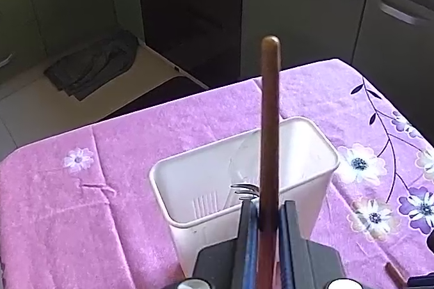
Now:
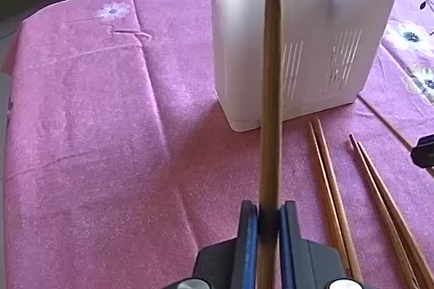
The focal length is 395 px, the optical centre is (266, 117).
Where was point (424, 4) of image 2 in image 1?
[373, 117]
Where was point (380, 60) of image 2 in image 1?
[328, 200]
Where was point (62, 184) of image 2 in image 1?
out of view
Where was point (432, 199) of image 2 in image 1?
out of view
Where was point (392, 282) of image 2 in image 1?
out of view
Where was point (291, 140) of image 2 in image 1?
out of view
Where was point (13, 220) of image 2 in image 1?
out of view
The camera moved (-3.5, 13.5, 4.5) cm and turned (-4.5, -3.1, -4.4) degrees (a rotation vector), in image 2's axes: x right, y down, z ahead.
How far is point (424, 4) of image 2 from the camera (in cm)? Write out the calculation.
Same point in image 1: (373, 117)
Lens distortion: too large to triangulate
Depth ≈ 52.7 cm
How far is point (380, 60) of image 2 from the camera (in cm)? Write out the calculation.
Same point in image 1: (328, 200)
Lens distortion: too large to triangulate
Depth ≈ 43.1 cm
